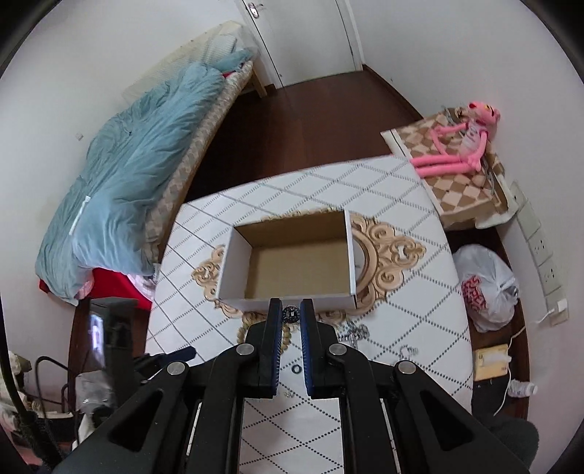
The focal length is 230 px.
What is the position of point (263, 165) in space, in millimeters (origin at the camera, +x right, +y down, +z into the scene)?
(-163, -502, 1295)

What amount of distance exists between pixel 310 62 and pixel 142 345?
2.71 m

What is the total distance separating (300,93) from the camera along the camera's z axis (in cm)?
173.5

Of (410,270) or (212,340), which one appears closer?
(410,270)

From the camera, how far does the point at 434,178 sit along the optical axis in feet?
2.02

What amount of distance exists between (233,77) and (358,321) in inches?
65.56

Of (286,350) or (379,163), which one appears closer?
(286,350)

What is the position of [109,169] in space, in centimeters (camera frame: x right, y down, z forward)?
(-90.4, -39.2, 80.2)

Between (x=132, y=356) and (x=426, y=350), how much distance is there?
0.33 meters

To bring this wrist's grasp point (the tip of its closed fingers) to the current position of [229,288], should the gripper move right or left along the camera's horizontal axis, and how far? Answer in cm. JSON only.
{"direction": "left", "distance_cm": 9.1}

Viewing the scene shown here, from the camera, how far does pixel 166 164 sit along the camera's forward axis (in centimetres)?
63.9

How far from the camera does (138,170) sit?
556 mm

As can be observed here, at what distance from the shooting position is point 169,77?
4.613 feet

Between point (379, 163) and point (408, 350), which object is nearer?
point (408, 350)

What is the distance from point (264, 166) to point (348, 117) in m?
0.68

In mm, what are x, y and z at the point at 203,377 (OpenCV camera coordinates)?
(-30, 45, 64)

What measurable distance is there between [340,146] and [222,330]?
1178 mm

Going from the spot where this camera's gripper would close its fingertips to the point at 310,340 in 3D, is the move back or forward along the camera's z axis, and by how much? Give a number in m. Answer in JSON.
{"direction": "back", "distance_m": 0.044}

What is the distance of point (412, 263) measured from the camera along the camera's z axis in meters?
0.30

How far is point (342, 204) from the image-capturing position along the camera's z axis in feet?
1.29

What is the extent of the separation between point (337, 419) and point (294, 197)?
0.39 m

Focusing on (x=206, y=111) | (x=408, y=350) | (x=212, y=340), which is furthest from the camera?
(x=206, y=111)

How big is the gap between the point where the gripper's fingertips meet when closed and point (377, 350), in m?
0.20

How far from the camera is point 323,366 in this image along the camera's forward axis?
0.237 ft

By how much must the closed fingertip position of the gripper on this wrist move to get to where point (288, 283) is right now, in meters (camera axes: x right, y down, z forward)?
(-0.004, 0.018, 0.220)

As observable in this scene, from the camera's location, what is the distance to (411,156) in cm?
67.3

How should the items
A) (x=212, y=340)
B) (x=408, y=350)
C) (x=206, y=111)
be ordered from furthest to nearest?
(x=206, y=111) → (x=212, y=340) → (x=408, y=350)
